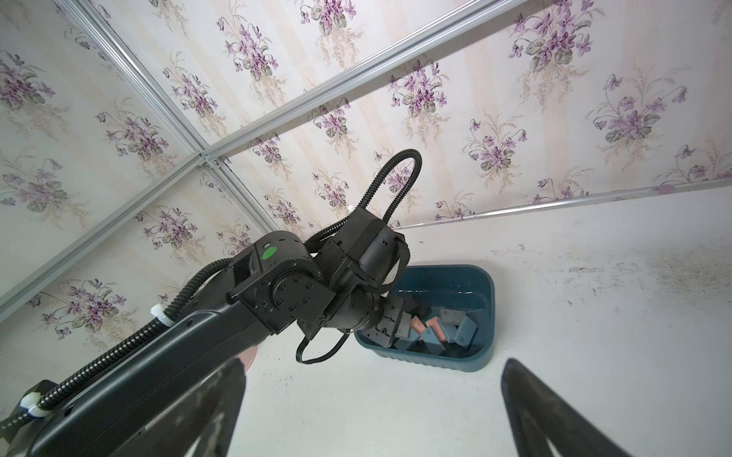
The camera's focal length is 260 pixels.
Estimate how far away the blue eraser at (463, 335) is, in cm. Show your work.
Actual size ≈ 4.4 cm
Opposite edges: (459, 344), (471, 320)
Size in pixels = sqrt((471 - 459)^2 + (344 - 320)^2) = 27 px
Depth = focal length * actual size / size in pixels = 260 * 4.4 / 27 = 42.4 cm
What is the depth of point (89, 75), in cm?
59.5
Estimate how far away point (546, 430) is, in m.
0.071
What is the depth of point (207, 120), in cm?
72.6
